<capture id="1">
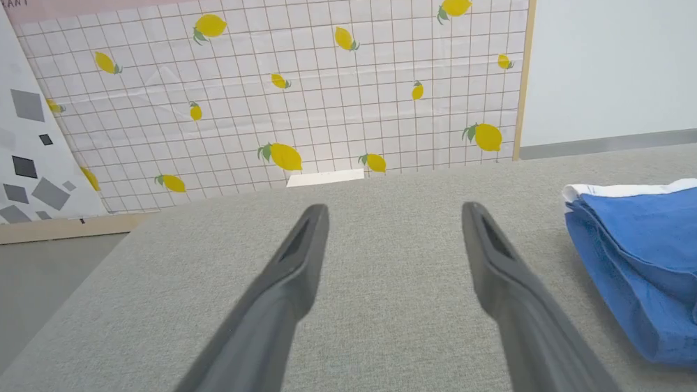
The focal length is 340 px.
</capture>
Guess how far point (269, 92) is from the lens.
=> That's 0.90 m.
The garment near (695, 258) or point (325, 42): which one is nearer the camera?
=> Looks like the garment near (695, 258).
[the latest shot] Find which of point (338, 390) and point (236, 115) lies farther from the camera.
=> Point (236, 115) is deeper.
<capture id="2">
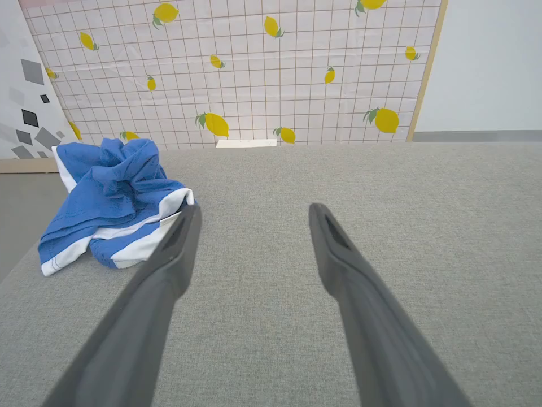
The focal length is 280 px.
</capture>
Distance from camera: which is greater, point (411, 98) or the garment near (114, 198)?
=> Looks like point (411, 98).
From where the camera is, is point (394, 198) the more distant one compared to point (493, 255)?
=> Yes
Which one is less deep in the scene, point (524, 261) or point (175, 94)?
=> Going with point (524, 261).
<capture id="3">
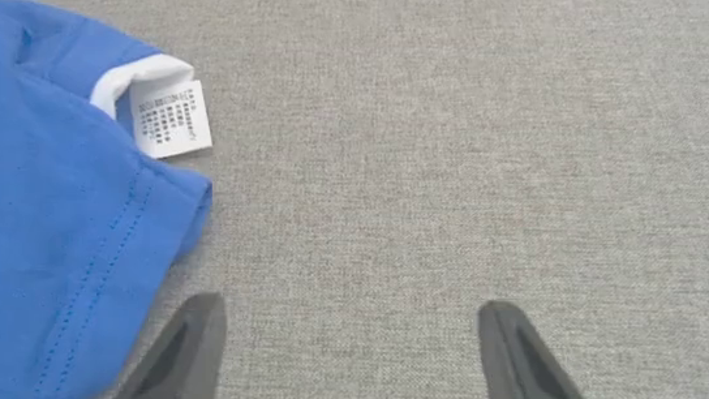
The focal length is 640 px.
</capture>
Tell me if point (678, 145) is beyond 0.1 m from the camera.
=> Yes
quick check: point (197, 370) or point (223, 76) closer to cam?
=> It's point (197, 370).
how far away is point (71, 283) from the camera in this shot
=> It's 0.17 m away.
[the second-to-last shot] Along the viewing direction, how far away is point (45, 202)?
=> 0.97 m or so.
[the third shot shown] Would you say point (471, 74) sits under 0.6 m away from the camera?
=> Yes
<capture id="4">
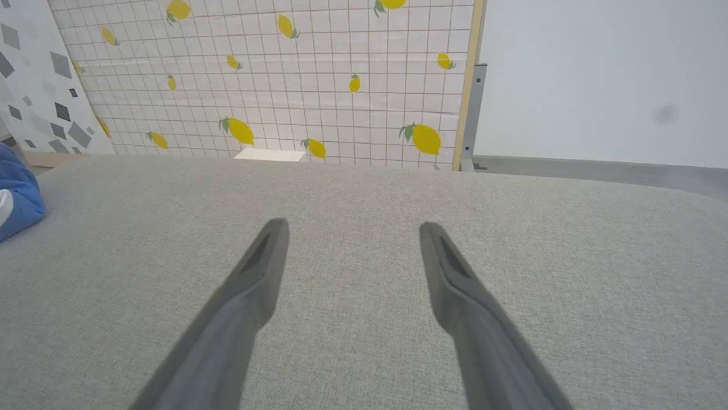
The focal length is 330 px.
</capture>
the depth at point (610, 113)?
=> Depth: 1.01 m.
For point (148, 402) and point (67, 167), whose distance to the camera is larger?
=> Point (67, 167) sits farther back.
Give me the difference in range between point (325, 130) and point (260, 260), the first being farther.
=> It's 0.90 m farther away.
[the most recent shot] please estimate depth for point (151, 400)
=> 0.05 m from the camera.
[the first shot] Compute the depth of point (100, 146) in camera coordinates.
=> I'd estimate 0.98 m.
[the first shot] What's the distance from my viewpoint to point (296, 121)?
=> Maybe 0.94 m.
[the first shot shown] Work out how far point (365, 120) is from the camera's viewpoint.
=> About 0.93 m.
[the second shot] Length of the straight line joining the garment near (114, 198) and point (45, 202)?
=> Roughly 0.97 m in a straight line.
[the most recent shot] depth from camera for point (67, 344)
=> That's 0.25 m.
